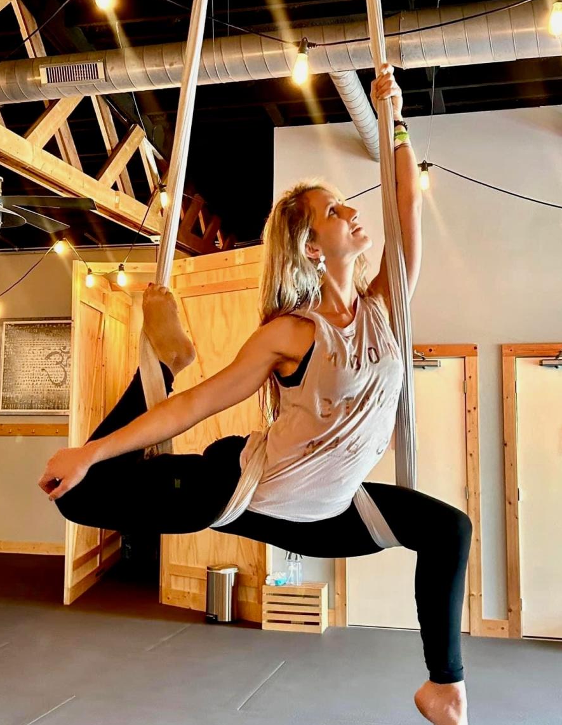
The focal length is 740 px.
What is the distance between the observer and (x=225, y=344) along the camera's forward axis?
233 inches

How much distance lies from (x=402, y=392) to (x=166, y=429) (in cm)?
55

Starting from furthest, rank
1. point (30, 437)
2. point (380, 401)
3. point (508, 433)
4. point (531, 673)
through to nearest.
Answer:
point (30, 437), point (508, 433), point (531, 673), point (380, 401)

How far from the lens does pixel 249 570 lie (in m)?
5.87

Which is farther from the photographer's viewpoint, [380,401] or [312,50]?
[312,50]

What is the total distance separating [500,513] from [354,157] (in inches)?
119

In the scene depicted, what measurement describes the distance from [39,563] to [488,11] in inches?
274

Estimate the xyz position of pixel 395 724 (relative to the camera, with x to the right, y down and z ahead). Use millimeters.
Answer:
(588, 1842, 3770)

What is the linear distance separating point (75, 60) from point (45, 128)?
2.21 feet

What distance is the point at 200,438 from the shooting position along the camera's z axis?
6.10 m

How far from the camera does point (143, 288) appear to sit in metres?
7.68

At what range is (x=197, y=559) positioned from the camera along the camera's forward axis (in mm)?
6137

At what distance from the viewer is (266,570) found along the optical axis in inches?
225

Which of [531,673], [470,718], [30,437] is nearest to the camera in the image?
[470,718]

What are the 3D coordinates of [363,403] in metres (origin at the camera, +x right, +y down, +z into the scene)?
(0.18, 0.09, 1.64)

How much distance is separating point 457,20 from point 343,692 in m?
3.80

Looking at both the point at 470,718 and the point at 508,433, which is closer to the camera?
the point at 470,718

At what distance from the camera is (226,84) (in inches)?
226

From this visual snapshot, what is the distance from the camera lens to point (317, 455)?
1.61 metres

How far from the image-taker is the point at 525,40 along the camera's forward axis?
12.9 ft

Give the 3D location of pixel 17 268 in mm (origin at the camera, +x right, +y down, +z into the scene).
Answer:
(-3196, -1144, 9067)

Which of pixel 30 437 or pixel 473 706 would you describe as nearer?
pixel 473 706

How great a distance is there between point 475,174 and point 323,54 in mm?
1993
